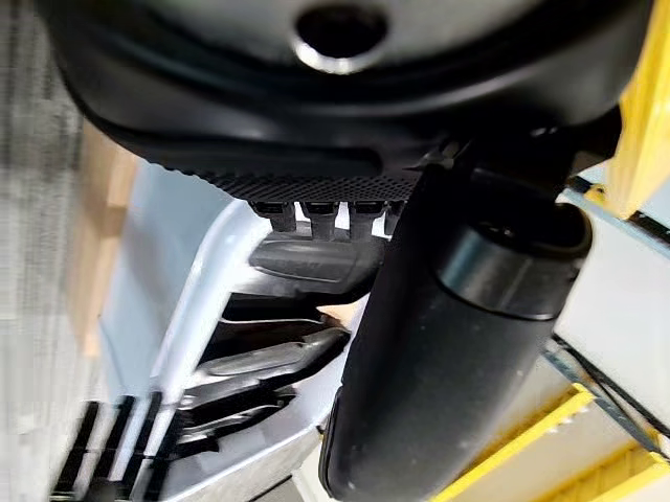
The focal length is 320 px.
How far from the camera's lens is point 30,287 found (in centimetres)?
57.0

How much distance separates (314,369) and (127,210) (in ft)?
1.129

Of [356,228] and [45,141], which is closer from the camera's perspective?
[356,228]

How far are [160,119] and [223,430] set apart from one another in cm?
62.7

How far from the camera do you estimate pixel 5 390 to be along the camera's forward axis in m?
0.671

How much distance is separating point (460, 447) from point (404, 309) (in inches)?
1.35

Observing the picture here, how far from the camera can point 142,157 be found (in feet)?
0.203

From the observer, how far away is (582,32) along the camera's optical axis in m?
0.039

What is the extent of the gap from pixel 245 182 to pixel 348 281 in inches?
13.88

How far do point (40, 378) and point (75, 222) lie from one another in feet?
1.408

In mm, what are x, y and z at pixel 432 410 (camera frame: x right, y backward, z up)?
(16, -63, -29)

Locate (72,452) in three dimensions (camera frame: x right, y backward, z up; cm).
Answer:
(-21.9, -24.6, -14.8)

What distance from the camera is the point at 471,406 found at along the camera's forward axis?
6.1cm

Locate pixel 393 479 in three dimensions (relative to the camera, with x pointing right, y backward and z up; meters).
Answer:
(0.010, -0.076, -0.051)

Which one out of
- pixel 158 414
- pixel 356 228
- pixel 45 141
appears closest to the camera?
pixel 356 228

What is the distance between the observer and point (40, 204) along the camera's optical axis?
0.499 meters

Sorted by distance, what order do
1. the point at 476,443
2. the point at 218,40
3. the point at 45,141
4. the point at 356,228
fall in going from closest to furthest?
1. the point at 218,40
2. the point at 476,443
3. the point at 356,228
4. the point at 45,141

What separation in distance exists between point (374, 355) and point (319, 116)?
0.046 m

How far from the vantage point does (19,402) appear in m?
0.710

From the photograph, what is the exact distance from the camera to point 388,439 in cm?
7.0

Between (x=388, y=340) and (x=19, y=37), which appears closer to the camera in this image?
(x=388, y=340)

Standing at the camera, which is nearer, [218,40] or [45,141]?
[218,40]

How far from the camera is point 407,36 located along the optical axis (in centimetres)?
4.3
